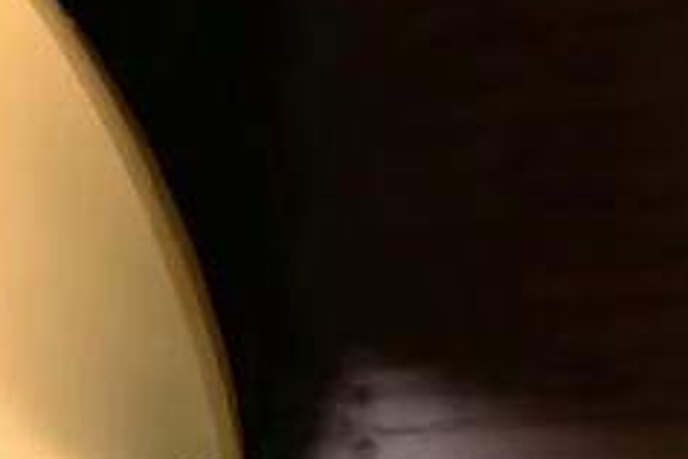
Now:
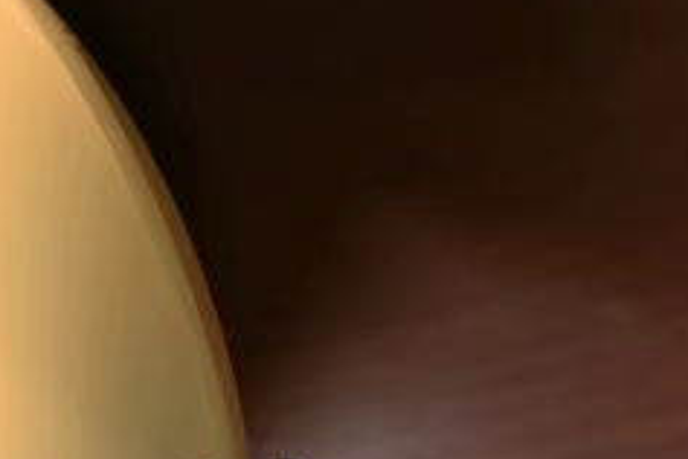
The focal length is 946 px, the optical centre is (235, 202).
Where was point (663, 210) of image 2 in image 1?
out of view
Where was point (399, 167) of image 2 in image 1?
[667, 2]
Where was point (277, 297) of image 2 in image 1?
[422, 195]
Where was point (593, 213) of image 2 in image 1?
out of view
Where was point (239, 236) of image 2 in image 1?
[372, 90]
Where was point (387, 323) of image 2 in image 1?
[599, 258]
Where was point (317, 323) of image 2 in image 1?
[483, 244]
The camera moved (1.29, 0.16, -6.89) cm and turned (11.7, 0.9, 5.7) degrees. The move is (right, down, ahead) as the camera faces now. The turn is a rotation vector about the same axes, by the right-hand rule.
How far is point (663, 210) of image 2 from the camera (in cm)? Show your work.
Same point in image 1: out of view, so can't triangulate
Estimated depth: about 16.2 cm
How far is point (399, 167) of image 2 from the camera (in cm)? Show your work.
Same point in image 1: (667, 2)
Lens distortion: small
With the camera's turn undone = (667, 2) rotated by (-11.7, -0.9, -5.7) degrees = (627, 159)
Disparity in x = 627 - 399 = 228 px
Pixels from centre = 627 - 235 = 392 px
Depth = (focal length * move right - pixels from centre * move ahead) / disparity = (946 * 1.29 - 392 * (-6.89)) / 228 = (1220.34 - (-2700.88)) / 228 = 3921.22 / 228 = 17.2 cm
